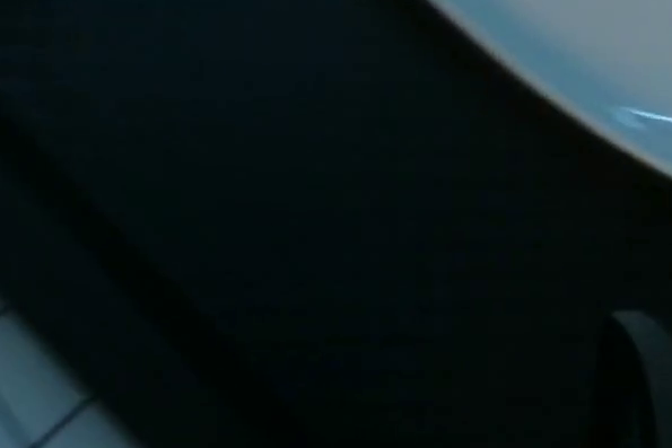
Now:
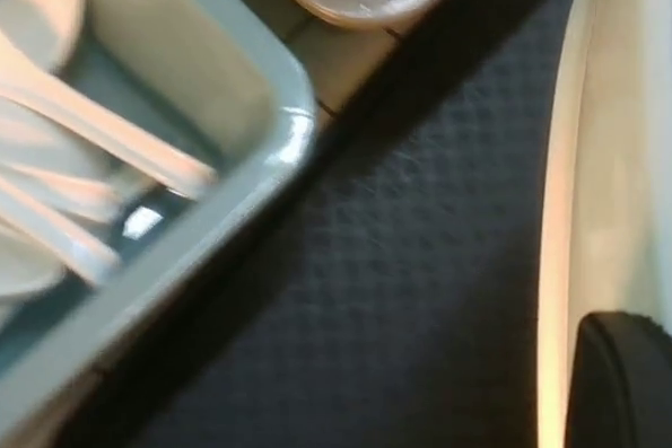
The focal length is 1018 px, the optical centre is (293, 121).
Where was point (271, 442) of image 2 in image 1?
out of view
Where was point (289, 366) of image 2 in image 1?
out of view
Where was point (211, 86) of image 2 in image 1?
out of view
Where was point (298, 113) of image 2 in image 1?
out of view
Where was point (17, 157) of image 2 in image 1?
out of view
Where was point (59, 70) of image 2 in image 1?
out of view
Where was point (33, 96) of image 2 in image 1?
out of view
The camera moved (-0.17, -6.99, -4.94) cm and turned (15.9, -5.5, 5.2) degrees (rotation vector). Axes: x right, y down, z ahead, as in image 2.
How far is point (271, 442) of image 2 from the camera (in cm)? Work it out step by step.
In image 1: out of view, so can't triangulate
Estimated depth ≈ 38.3 cm
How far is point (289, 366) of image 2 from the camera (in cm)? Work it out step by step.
In image 1: out of view, so can't triangulate
Estimated depth ≈ 39.4 cm
